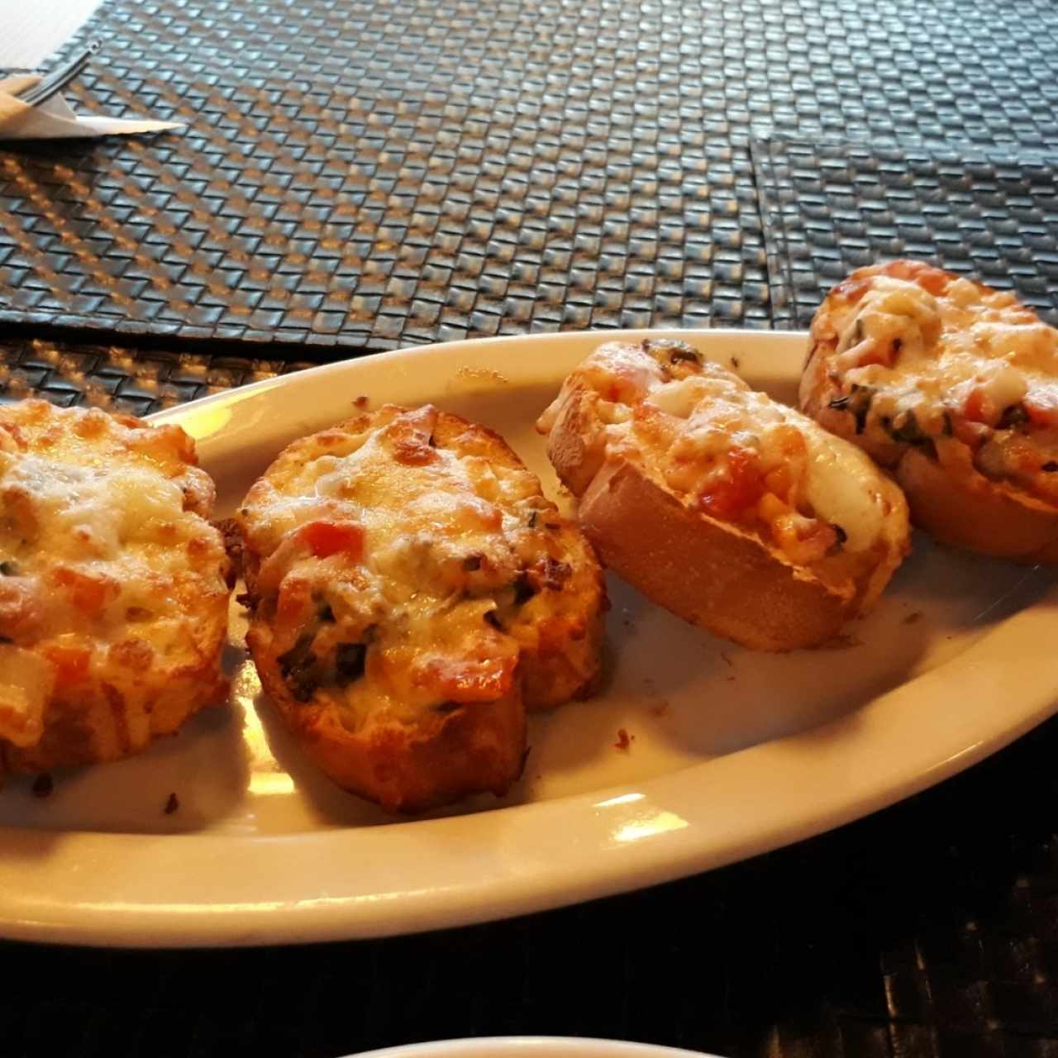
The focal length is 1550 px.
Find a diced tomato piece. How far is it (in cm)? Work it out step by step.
Location: (469, 677)
Edge pixels: (419, 679), (513, 676)
Apparent span = sqrt((513 - 419)^2 + (679 - 676)^2) = 94 px
Real span: about 1.6 cm
Depth = focal length * real span / apparent span = 1550 * 1.6 / 94 = 26.4 cm
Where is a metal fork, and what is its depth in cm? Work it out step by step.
Location: (59, 78)
Edge pixels: (26, 102), (102, 44)
Apparent span = sqrt((102 - 26)^2 + (102 - 44)^2) = 96 px
Real span: about 2.9 cm
Depth = focal length * real span / apparent span = 1550 * 2.9 / 96 = 46.8 cm
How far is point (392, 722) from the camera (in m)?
0.257
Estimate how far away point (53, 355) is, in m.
0.369
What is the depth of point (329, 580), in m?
0.266
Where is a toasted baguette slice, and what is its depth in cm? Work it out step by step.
Location: (416, 605)
Edge pixels: (355, 418), (473, 793)
Apparent span = sqrt((473 - 355)^2 + (793 - 418)^2) = 393 px
Real span: about 6.8 cm
Depth = focal length * real span / apparent span = 1550 * 6.8 / 393 = 26.8 cm
